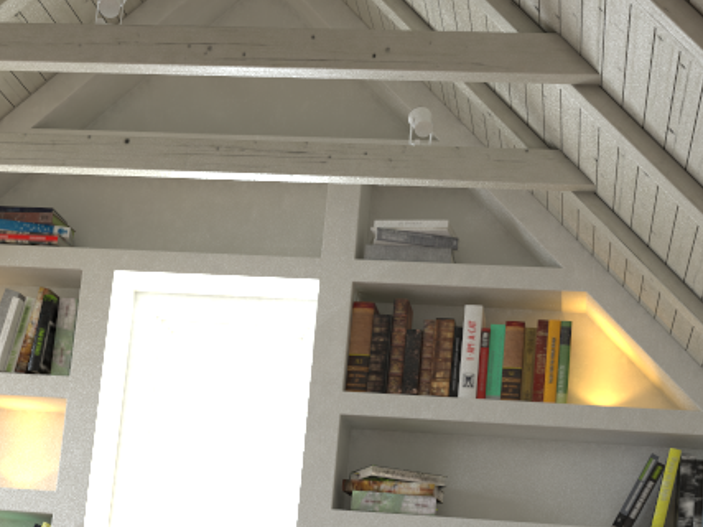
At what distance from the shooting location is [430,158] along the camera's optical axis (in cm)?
361

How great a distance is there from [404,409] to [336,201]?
2.09 feet

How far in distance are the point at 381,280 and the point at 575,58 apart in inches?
49.6

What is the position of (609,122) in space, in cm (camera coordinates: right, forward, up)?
(52, 299, 28)

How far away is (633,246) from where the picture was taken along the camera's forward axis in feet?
11.6

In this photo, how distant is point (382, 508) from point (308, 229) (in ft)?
3.04

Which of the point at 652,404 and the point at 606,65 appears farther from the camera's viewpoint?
the point at 652,404

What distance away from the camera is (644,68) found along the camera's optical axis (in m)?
2.74

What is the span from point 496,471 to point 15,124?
175cm

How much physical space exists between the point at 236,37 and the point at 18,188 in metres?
1.68

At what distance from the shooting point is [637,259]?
138 inches

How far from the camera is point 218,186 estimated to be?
177 inches

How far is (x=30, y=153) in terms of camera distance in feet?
12.4

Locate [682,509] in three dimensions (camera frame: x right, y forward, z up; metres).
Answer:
(0.89, 3.81, -0.65)

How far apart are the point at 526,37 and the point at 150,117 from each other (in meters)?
1.85

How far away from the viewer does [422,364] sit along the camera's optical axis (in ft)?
13.3

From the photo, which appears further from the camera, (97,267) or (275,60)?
(97,267)

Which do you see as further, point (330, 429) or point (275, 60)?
point (330, 429)

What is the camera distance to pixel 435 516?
407 centimetres

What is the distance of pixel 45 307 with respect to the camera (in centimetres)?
420

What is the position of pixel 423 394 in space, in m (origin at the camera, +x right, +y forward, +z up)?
(0.20, 4.03, -0.36)

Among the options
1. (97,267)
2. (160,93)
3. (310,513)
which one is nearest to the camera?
(310,513)

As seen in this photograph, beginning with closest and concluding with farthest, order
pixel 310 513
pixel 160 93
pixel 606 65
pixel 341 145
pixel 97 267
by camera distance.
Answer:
pixel 606 65, pixel 341 145, pixel 310 513, pixel 97 267, pixel 160 93
